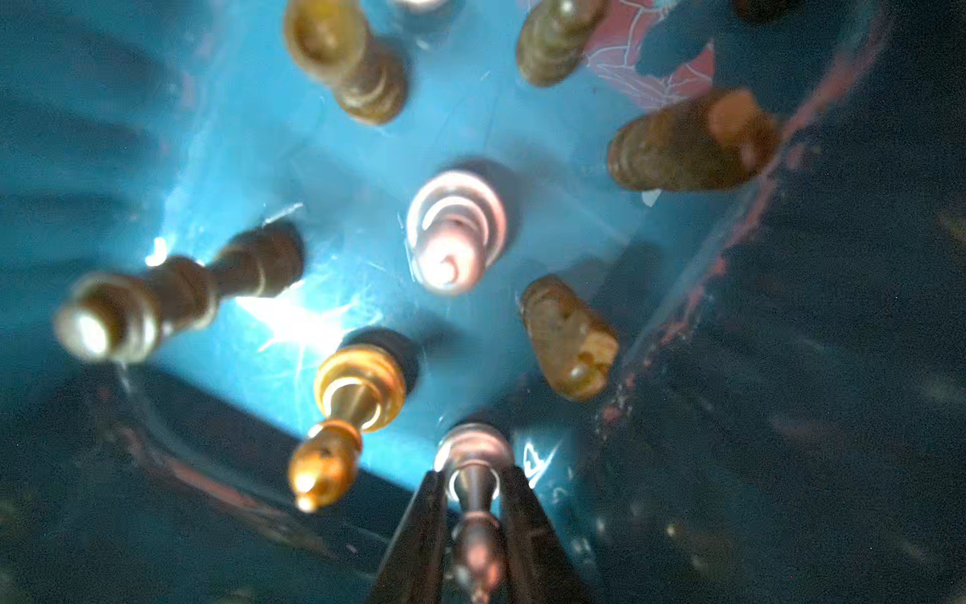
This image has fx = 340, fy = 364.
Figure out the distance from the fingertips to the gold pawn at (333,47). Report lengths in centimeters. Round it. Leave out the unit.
10
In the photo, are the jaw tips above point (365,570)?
yes
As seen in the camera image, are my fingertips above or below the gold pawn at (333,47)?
below
